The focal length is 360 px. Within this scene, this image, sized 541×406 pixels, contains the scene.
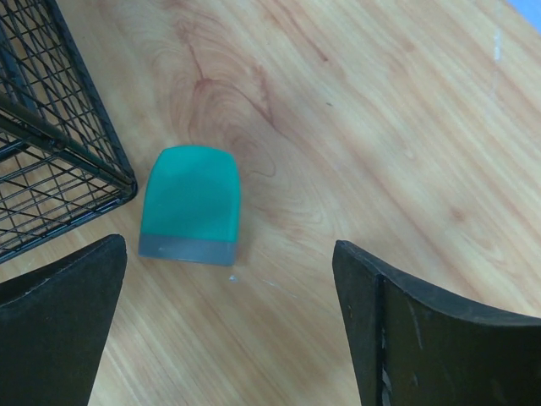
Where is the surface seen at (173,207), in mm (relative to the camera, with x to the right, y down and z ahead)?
(-43, 2, 157)

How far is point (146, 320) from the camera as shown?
171mm

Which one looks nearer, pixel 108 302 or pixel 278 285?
pixel 108 302

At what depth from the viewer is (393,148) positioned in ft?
0.611

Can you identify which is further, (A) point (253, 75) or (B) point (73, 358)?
(A) point (253, 75)

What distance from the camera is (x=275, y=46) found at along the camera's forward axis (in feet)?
0.630

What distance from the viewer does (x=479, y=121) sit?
190 millimetres

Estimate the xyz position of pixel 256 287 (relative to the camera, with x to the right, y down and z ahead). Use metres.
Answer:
(-0.007, 0.040, 0.175)

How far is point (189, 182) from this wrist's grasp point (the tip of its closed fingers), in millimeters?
34

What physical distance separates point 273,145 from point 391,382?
0.401ft

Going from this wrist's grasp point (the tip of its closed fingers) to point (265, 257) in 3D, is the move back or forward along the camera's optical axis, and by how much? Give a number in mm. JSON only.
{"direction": "forward", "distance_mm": 28}

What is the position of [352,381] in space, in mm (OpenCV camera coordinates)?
(37, 83, 171)

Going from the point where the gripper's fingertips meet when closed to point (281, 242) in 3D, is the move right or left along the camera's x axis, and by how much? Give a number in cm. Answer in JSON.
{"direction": "right", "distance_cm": 2.3}

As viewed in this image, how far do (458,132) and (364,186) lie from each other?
0.181 ft

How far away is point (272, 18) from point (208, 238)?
124mm

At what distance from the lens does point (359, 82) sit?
0.626 ft

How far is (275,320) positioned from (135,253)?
2.98 inches

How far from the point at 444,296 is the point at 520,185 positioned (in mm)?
130

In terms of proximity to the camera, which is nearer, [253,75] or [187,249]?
[187,249]

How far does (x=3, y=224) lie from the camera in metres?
0.173

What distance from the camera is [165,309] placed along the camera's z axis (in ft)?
0.563

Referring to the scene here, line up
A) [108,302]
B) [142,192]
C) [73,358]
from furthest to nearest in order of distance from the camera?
[142,192] > [108,302] > [73,358]

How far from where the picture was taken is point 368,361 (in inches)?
4.18

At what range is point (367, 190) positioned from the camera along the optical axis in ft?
0.600

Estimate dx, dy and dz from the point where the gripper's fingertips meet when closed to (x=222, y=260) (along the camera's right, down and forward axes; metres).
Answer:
(-0.003, 0.008, 0.008)

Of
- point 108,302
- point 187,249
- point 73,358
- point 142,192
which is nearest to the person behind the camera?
point 73,358
